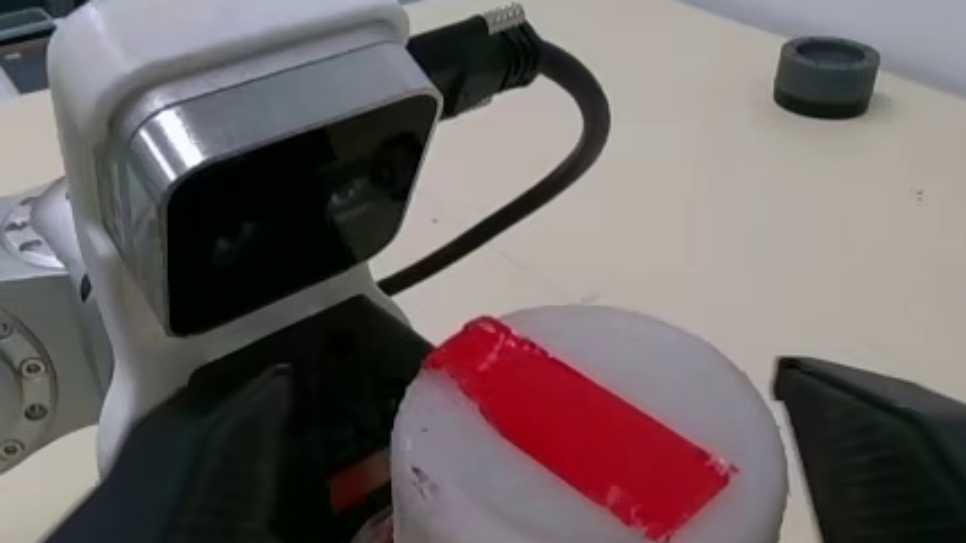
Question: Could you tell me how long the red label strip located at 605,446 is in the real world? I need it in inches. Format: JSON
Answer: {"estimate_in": 1.4}

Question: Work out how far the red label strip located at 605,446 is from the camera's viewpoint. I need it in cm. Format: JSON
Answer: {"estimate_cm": 9.4}

